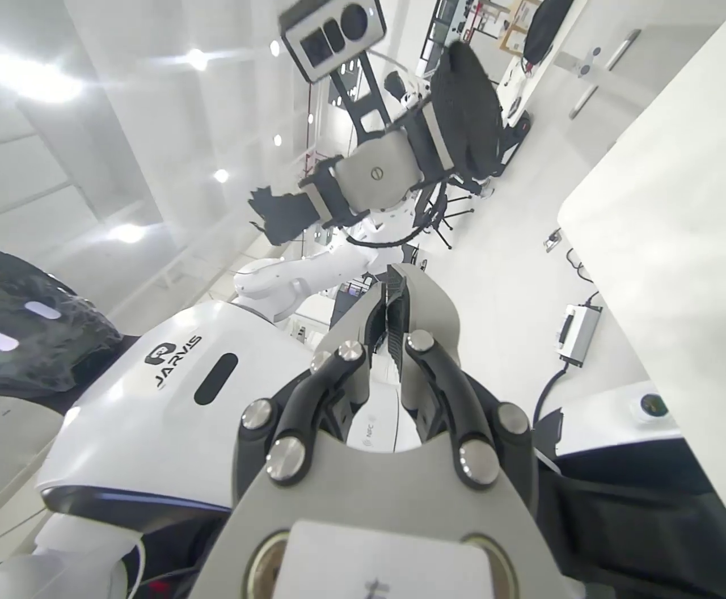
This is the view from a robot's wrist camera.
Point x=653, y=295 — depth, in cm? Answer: 34.9 centimetres.
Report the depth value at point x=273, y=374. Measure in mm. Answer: 371 millimetres.
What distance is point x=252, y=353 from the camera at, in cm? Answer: 37.7 centimetres.
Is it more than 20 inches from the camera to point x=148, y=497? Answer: No.
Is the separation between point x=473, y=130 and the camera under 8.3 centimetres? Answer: No.
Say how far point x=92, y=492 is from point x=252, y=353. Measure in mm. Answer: 196 millimetres.
